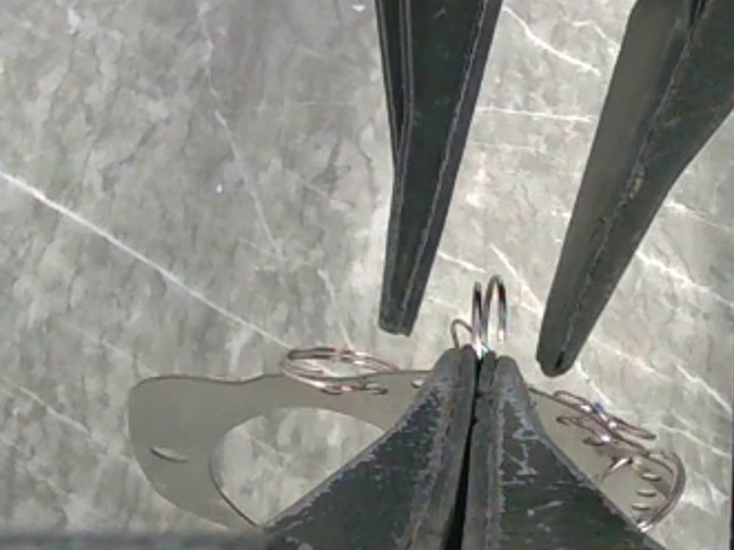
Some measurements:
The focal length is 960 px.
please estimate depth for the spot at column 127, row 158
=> 19.0 in
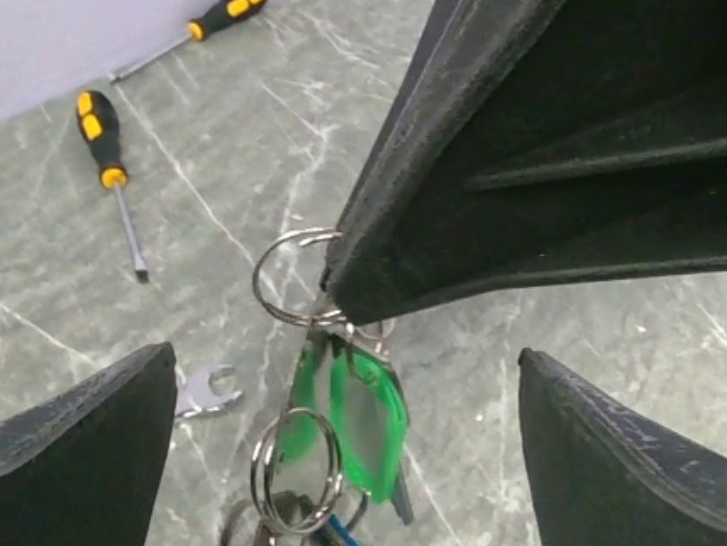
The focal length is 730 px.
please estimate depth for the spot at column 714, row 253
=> 4.4 in
